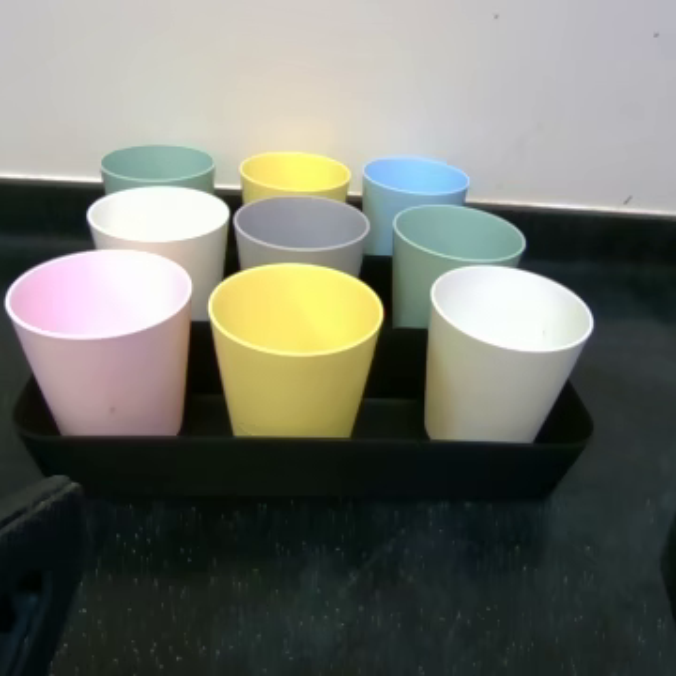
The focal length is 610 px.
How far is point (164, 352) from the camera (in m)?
0.25
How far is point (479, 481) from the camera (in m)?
0.28
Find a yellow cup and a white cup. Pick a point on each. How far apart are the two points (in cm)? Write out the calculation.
Yellow cup: pixel (295, 312), depth ≈ 29.6 cm
White cup: pixel (513, 322), depth ≈ 29.6 cm
Difference in the image plane ≈ 10.6 cm
Depth difference = 29.6 − 29.6 = 0.0 cm
Distance = √(difference in the image plane² + depth difference²) = √(10.6² + 0.0²) = 10.6 cm
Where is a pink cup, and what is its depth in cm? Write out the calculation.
Position in the image: (100, 301)
Edges: (98, 250), (98, 434)
Size in pixels = 434 − 250 = 184 px
Real size ≈ 8.3 cm
Distance = focal length × real size / size in pixels = 610 × 8.3 / 184 = 27.5 cm
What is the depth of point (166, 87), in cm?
42.7
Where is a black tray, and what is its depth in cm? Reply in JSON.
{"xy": [384, 462], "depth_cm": 26.7}
